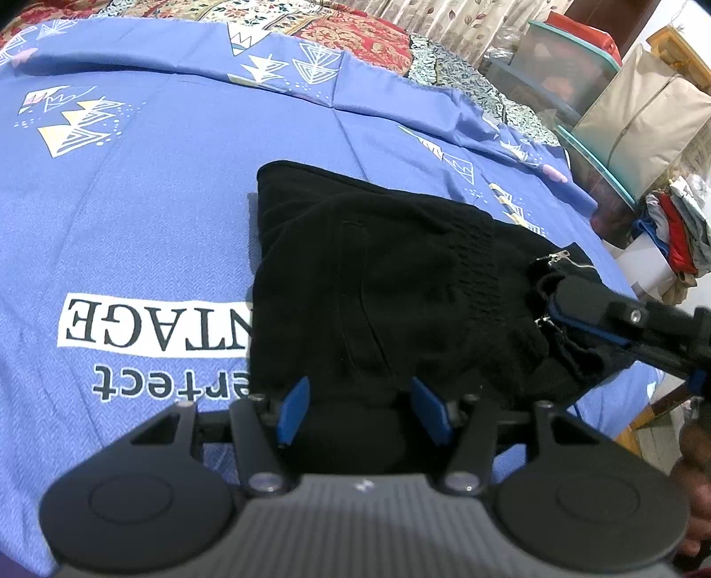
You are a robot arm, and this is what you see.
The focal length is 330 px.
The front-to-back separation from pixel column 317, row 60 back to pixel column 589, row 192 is 276 mm.
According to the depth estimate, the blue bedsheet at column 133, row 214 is 174 mm from the camera.
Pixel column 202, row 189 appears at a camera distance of 215 mm.
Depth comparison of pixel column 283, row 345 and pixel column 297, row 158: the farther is pixel column 297, row 158.
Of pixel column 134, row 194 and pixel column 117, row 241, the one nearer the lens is pixel column 117, row 241.
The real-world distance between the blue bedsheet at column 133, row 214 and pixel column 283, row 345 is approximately 140 mm.
